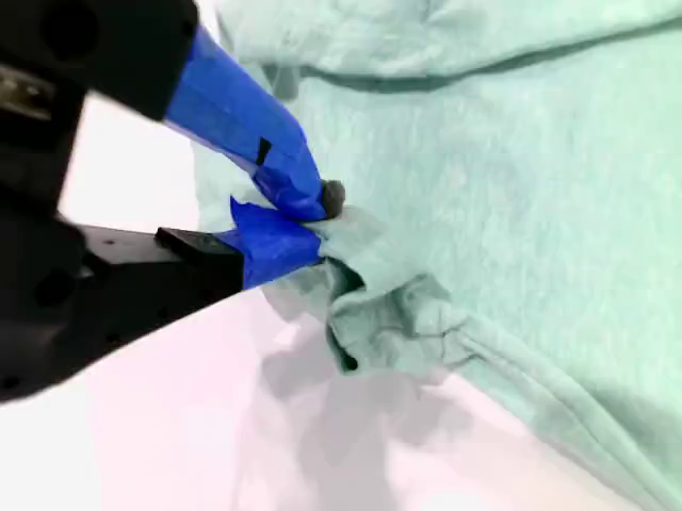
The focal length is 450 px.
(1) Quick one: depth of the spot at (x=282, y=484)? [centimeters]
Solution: I'd estimate 18.7 cm.
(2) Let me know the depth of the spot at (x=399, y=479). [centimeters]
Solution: Maybe 15.5 cm.
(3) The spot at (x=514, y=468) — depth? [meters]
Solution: 0.132 m.
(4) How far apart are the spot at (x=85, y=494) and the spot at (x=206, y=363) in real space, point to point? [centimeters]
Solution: Straight line: 12.9 cm.
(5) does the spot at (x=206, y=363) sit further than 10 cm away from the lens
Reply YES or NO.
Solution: YES
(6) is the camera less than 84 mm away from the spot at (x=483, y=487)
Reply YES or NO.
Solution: NO
